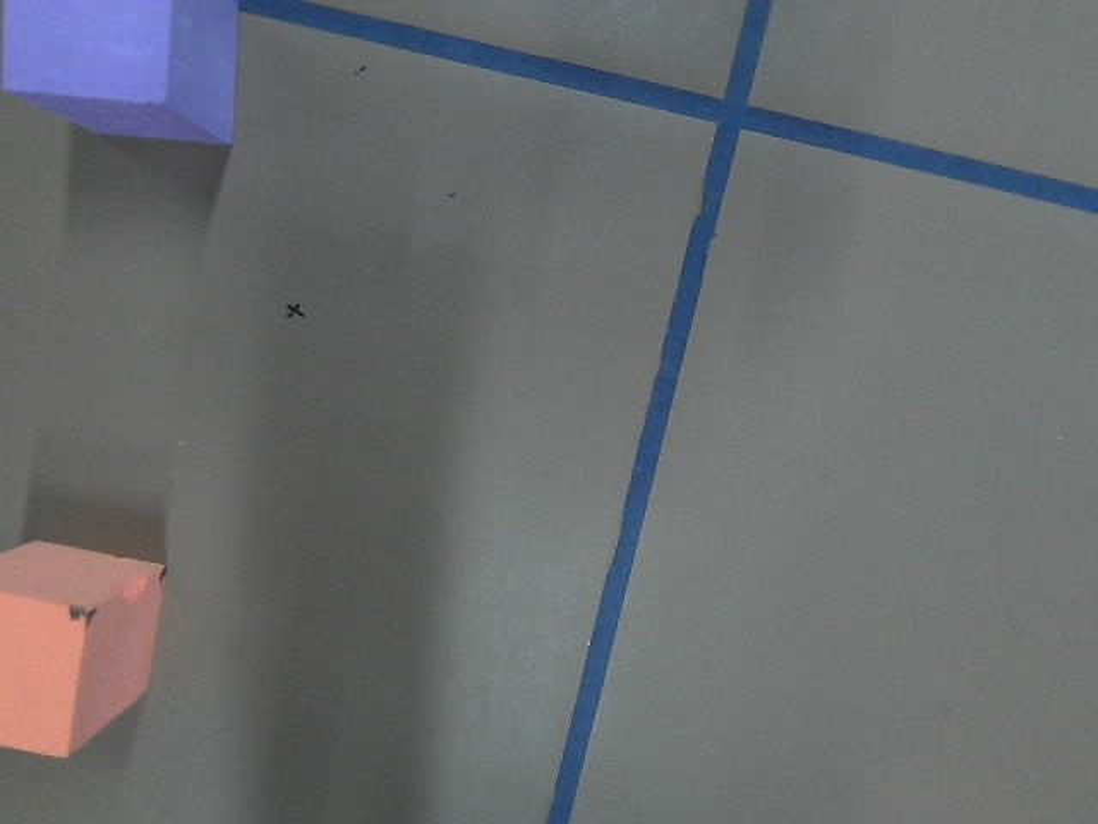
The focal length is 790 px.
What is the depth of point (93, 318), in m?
0.347
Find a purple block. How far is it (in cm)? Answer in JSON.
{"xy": [124, 67], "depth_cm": 28.0}
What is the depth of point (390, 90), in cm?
34.0
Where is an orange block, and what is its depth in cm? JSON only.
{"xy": [78, 608], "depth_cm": 29.8}
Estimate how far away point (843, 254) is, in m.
0.347
